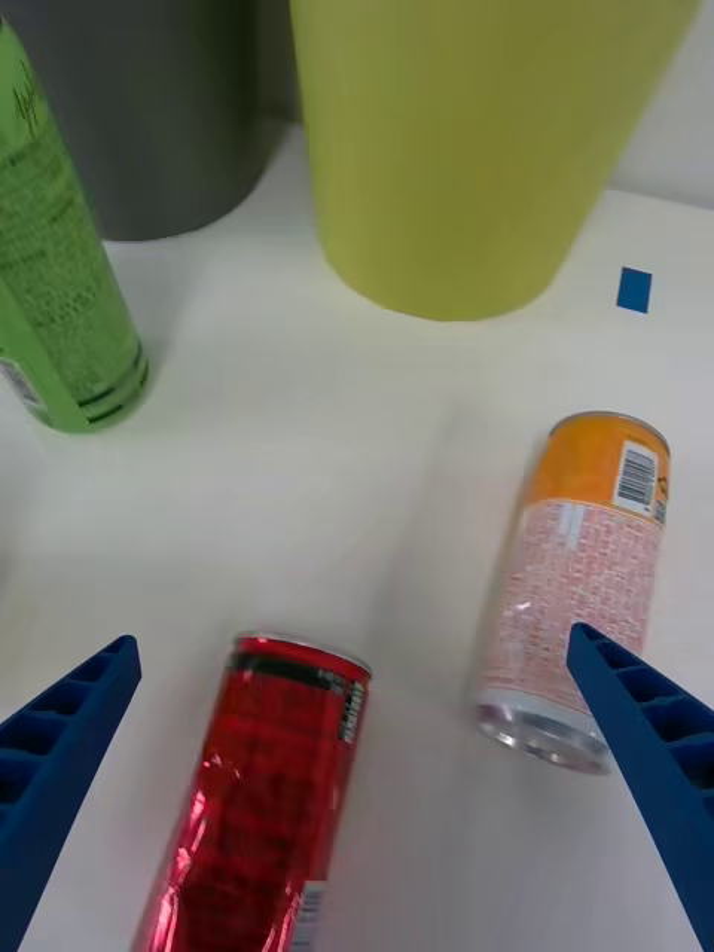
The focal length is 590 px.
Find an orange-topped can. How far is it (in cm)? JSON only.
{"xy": [574, 597], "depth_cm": 20.6}
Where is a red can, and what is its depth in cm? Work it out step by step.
Position in the image: (261, 812)
Edge pixels: (188, 790), (338, 825)
Size in the image = √((338 − 188)² + (825 − 790)²) = 154 px
Physical size ≈ 4.6 cm
Distance from the camera = focal length × physical size / size in the image = 590 × 4.6 / 154 = 17.6 cm
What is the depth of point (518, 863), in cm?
20.5
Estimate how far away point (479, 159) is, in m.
0.251
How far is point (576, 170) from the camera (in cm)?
26.4
